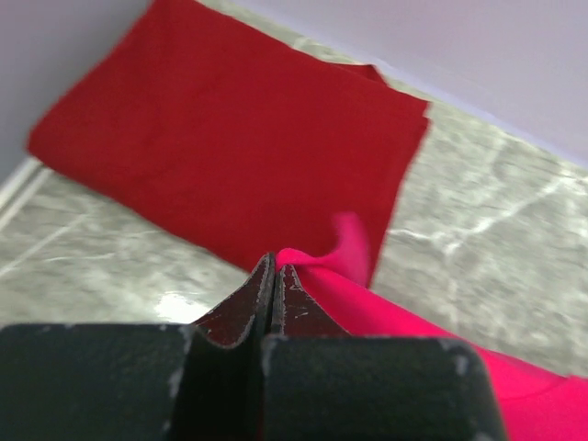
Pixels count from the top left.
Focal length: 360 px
1. The surface at <96, 288> from the surface at <277, 36>, distance?
Options: 461 millimetres | 183 millimetres | 290 millimetres
290 millimetres
2. The surface at <161, 316> vs the surface at <573, 154>: is the first one nearer the camera?
Options: Yes | No
Yes
3. distance camera the surface at <360, 155>
Options: 300 millimetres | 155 millimetres
300 millimetres
4. the surface at <96, 288> or the surface at <434, 215> nearer to camera
Options: the surface at <434, 215> | the surface at <96, 288>
the surface at <96, 288>
5. Would the surface at <277, 36> be more than 600 millimetres from the camera in this shot?
Options: Yes | No
No
6. Is the surface at <208, 108> in excess of 200 millimetres from the lens?
Options: Yes | No
Yes
7. Now find how far the surface at <573, 154> is from the surface at <434, 215>.
Options: 377 millimetres | 183 millimetres | 262 millimetres | 542 millimetres
183 millimetres
